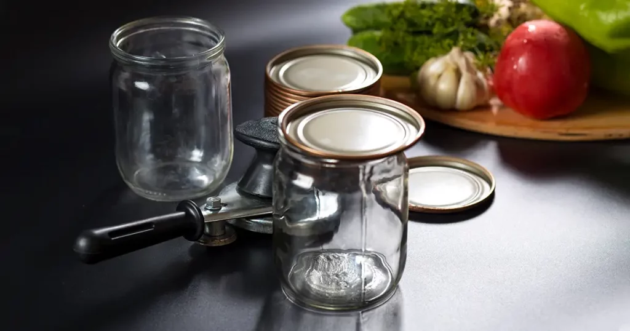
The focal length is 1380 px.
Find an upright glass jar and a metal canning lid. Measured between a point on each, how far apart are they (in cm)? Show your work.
Upright glass jar: pixel (342, 200), depth ≈ 87.9 cm
Metal canning lid: pixel (349, 127), depth ≈ 84.4 cm
Gap in the image plane ≈ 4.6 cm
Depth gap = 87.9 − 84.4 = 3.5 cm
Total distance = √(gap in the image plane² + depth gap²) = √(4.6² + 3.5²) = 5.8 cm
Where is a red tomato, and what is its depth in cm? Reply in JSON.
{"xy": [542, 71], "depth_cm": 107.9}
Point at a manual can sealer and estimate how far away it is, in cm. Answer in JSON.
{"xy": [206, 218], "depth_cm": 91.3}
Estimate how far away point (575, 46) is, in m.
1.08
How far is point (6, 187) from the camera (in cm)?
102.1
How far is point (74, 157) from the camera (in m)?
1.07
